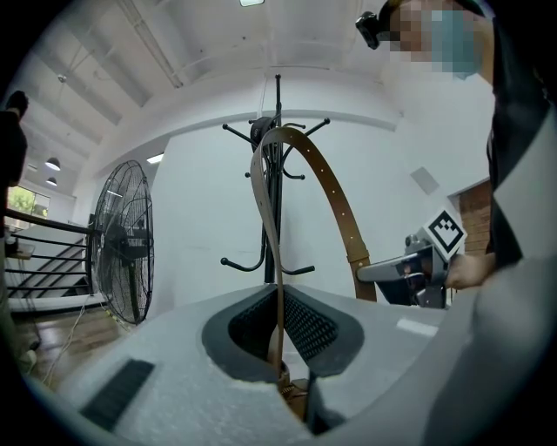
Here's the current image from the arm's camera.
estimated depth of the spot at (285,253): 74.1 cm
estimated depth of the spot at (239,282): 72.9 cm
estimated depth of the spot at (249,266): 74.5 cm
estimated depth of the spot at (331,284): 68.1 cm
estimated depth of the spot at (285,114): 94.3 cm
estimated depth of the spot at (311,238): 74.5 cm
